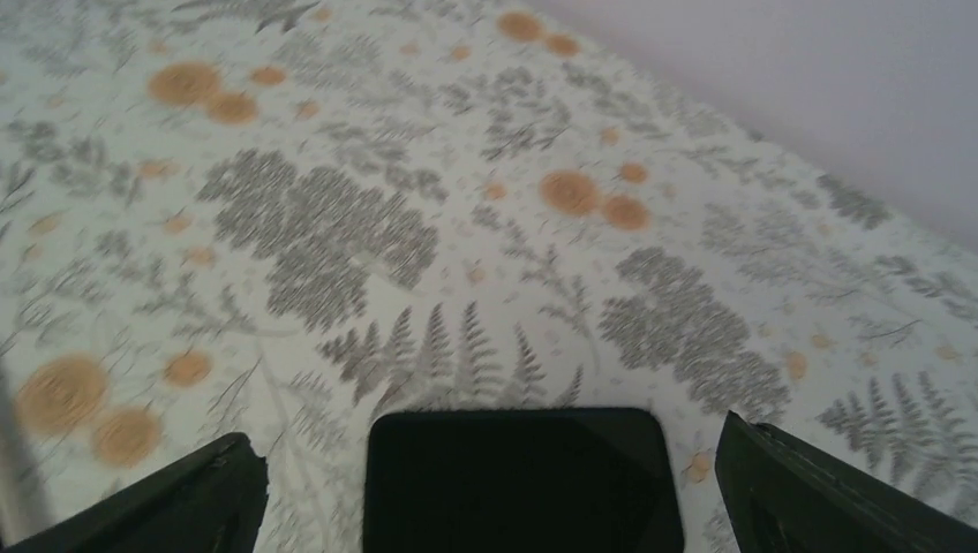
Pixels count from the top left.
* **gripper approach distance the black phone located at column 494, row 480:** 10.1 cm.
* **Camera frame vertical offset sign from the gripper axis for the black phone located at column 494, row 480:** Down.
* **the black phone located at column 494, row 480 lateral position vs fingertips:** Left by 0.3 cm.
